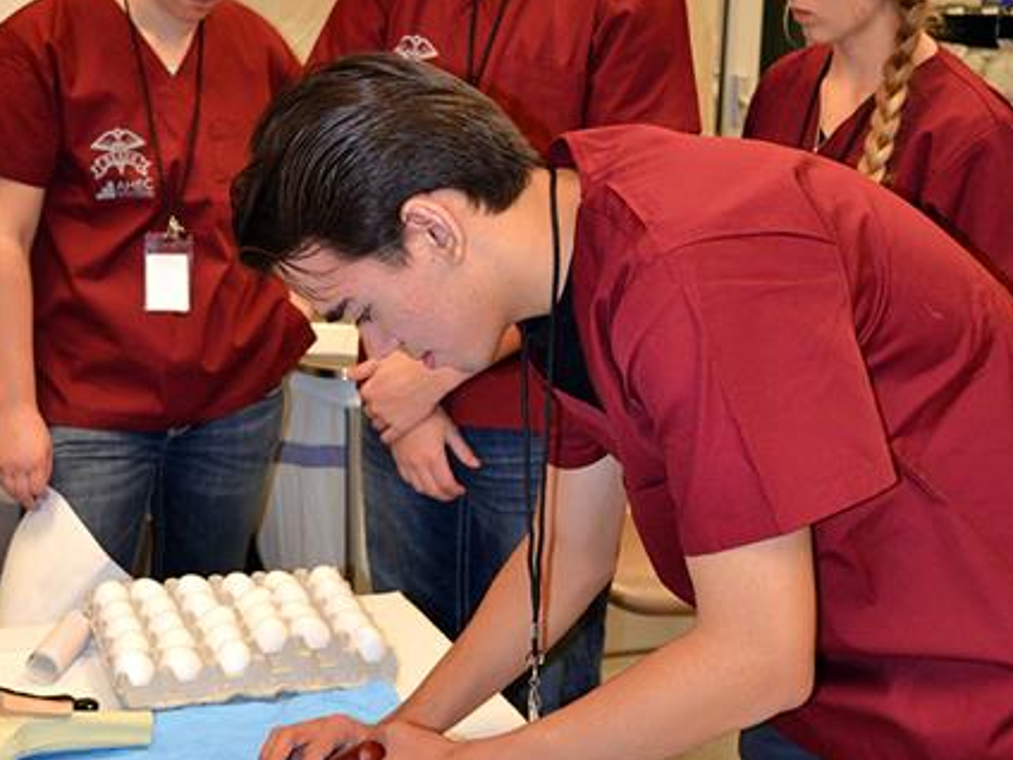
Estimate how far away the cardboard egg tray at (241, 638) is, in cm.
160.5
